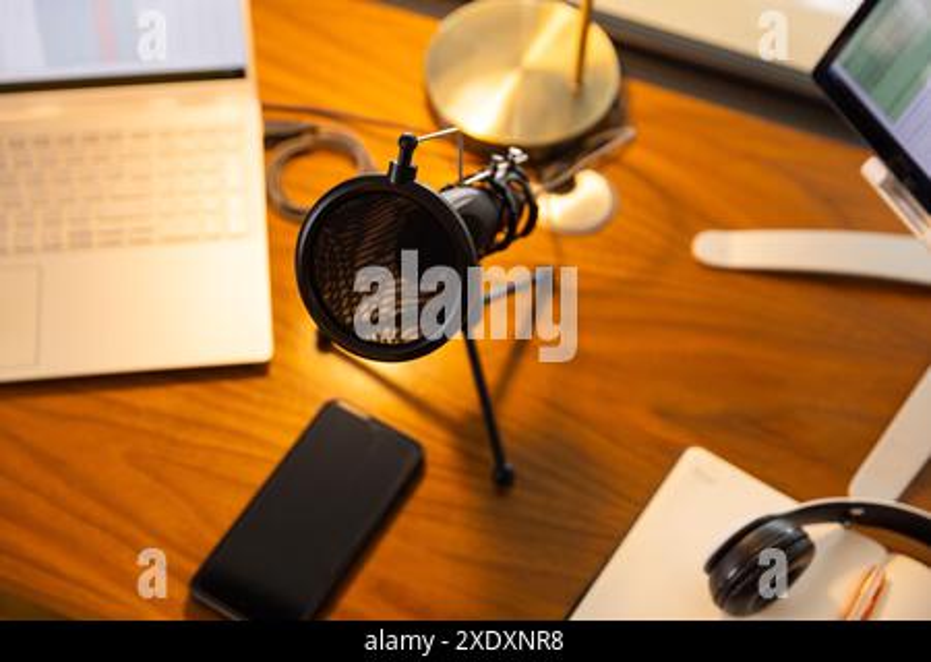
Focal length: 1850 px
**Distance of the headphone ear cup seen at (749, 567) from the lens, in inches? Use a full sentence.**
The headphone ear cup seen at (749, 567) appears at a camera distance of 41.1 inches.

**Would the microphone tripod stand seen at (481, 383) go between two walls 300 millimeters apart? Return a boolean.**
true

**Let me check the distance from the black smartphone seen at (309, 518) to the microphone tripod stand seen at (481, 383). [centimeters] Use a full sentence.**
The distance separating the black smartphone seen at (309, 518) and the microphone tripod stand seen at (481, 383) is roughly 13.0 centimeters.

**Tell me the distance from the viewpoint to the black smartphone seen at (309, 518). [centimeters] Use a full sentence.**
The distance between the lens and the black smartphone seen at (309, 518) is 110.3 centimeters.

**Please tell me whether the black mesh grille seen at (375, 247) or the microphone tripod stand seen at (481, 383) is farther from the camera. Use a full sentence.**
Checking the black mesh grille seen at (375, 247) against the microphone tripod stand seen at (481, 383), the farther from the camera turns out to be the microphone tripod stand.

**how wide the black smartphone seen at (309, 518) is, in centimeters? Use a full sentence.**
The breadth of the black smartphone seen at (309, 518) is about 7.0 centimeters.

